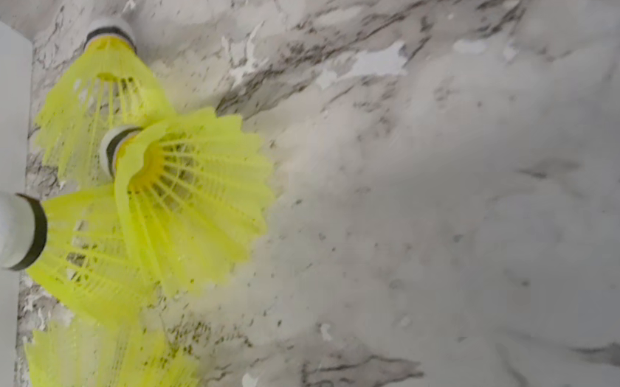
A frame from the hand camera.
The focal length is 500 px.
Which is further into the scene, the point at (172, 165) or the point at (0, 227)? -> point at (172, 165)
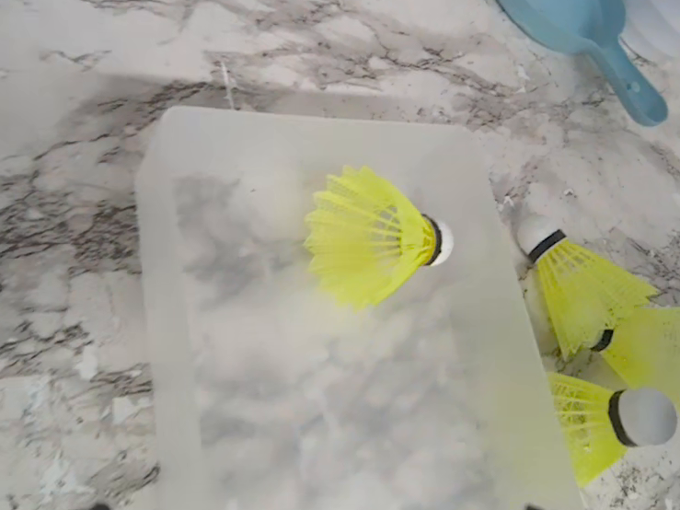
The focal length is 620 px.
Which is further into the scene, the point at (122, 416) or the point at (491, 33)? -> point at (491, 33)
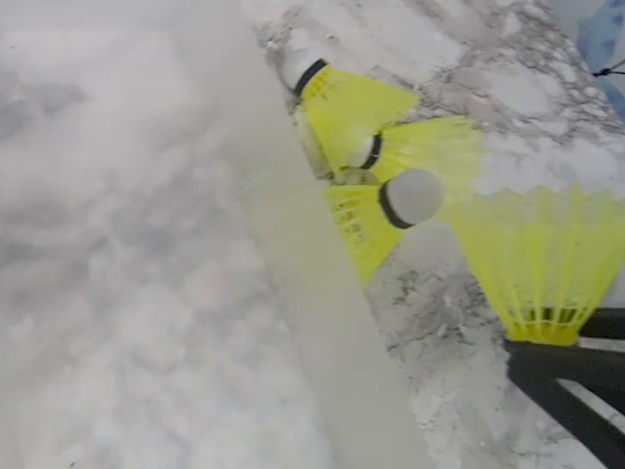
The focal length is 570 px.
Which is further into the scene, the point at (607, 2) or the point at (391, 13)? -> point at (607, 2)
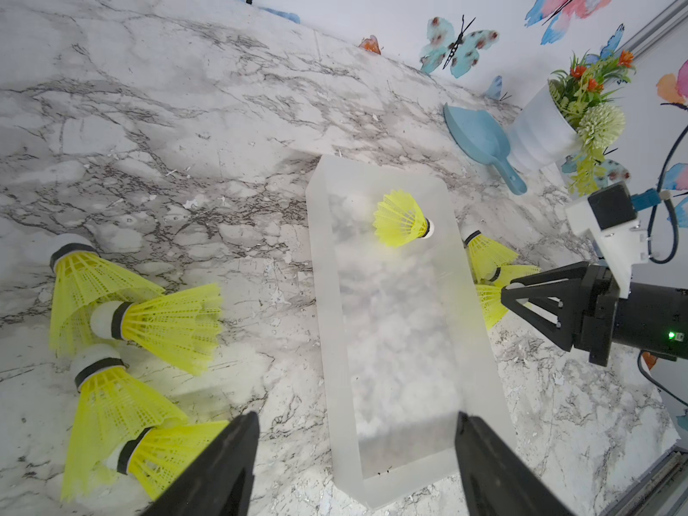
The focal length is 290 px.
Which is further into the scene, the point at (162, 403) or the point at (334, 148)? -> point at (334, 148)
